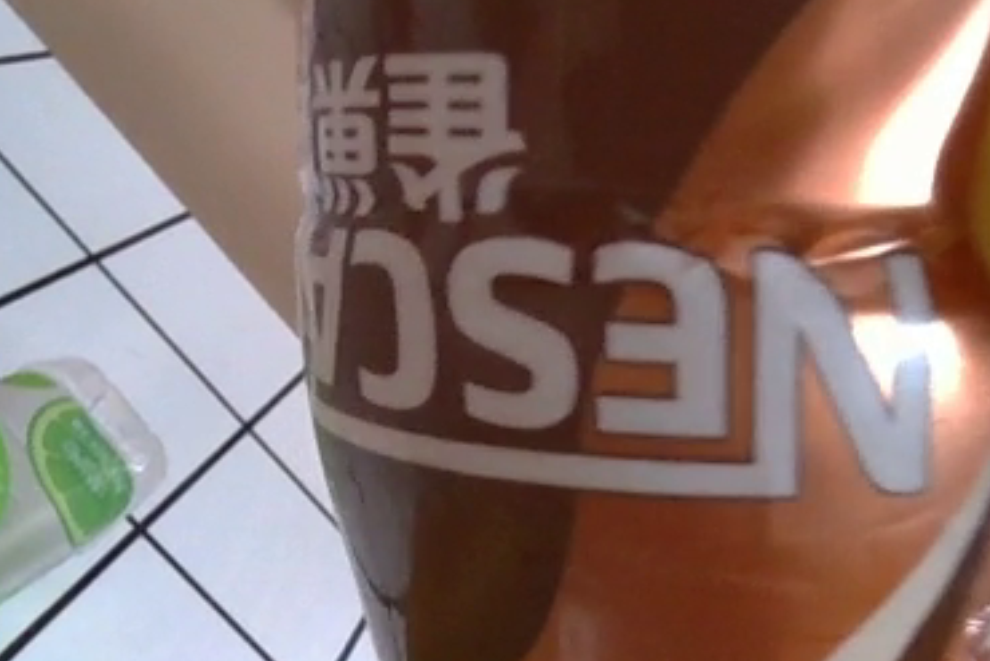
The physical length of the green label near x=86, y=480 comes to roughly 40 mm.
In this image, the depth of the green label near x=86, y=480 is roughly 322 mm.
